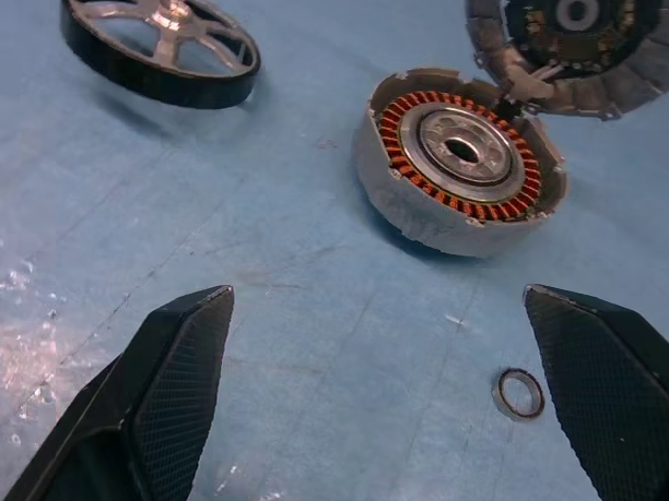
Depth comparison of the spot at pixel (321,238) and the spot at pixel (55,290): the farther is the spot at pixel (321,238).
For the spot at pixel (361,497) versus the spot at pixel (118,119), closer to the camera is the spot at pixel (361,497).
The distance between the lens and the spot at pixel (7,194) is 177 millimetres.
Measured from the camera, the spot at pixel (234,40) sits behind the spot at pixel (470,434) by 62 millimetres.
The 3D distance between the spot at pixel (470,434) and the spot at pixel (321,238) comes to 106 millimetres.
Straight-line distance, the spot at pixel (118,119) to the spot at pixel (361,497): 204 millimetres.
